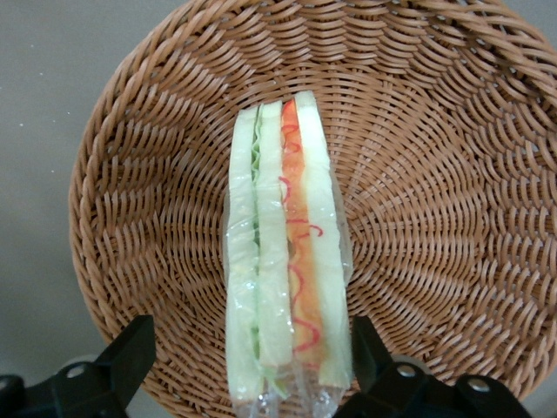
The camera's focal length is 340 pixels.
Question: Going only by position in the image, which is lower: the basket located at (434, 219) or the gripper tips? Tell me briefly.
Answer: The gripper tips are lower in the image.

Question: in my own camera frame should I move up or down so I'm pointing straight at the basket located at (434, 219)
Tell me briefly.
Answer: Direction: up.

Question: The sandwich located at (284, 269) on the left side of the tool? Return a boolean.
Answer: False

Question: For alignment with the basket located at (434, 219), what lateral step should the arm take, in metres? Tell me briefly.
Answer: Probably 0.112 meters to the right.

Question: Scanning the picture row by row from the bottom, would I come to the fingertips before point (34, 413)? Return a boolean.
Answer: False.

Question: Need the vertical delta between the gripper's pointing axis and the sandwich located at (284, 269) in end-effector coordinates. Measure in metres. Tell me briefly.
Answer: Moving 0.034 meters up aligns it.

